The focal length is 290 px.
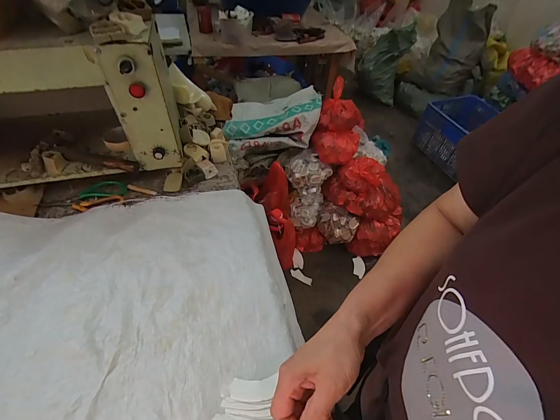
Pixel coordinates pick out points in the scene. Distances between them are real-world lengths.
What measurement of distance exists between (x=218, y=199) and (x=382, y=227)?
39.04 inches

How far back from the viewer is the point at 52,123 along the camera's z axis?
82.9 centimetres

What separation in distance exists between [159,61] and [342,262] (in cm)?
114.6

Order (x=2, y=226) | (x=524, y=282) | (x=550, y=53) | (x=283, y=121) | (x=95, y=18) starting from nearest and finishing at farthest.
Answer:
(x=524, y=282)
(x=95, y=18)
(x=2, y=226)
(x=283, y=121)
(x=550, y=53)

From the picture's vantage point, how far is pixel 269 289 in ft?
1.828

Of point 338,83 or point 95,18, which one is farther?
point 338,83

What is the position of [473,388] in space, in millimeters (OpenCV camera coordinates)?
(122, 112, 184)

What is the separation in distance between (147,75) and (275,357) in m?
0.558

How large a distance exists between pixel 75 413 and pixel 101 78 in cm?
55.0

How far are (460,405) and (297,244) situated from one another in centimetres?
125.6

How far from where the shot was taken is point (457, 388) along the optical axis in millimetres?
196

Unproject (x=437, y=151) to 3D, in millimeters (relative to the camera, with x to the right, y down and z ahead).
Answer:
(1145, -421, 2125)

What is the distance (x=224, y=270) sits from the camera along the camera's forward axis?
57.8 cm

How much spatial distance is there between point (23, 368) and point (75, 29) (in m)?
0.578

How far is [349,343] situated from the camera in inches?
10.64

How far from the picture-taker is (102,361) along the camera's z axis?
46.1cm

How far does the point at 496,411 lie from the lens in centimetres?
17.0

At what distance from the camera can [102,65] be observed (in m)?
0.531

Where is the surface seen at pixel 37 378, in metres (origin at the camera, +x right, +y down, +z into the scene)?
(-0.369, 0.257, 0.445)

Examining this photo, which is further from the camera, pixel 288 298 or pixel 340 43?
pixel 340 43

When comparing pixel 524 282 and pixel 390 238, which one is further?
pixel 390 238

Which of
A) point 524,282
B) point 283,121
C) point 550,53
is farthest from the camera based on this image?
point 550,53

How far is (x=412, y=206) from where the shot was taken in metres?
1.856
